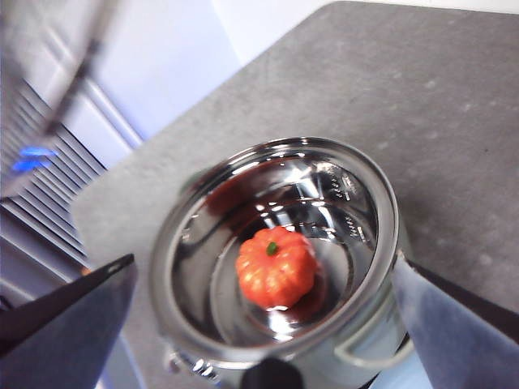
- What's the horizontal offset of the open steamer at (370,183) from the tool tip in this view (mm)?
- right 96mm
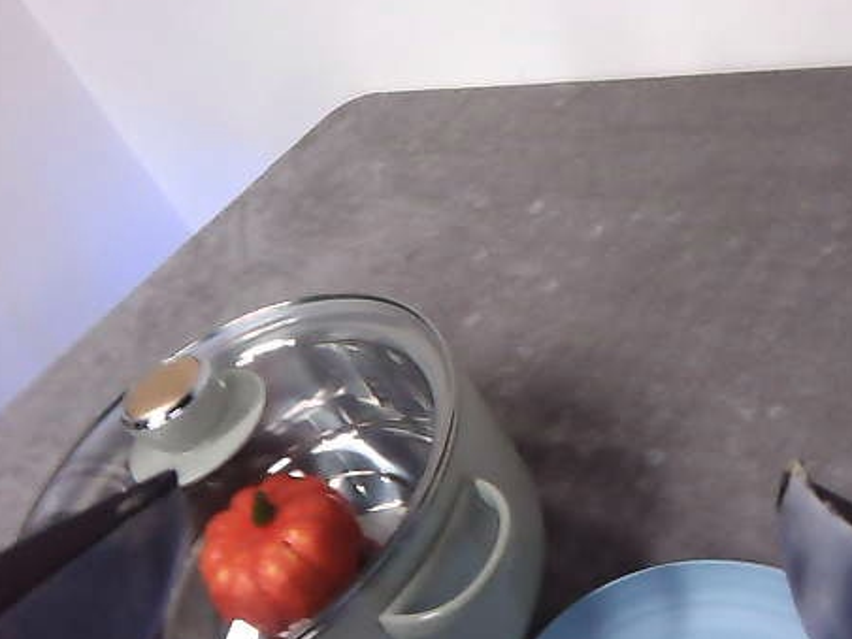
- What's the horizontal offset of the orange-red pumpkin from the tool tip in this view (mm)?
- left 96mm
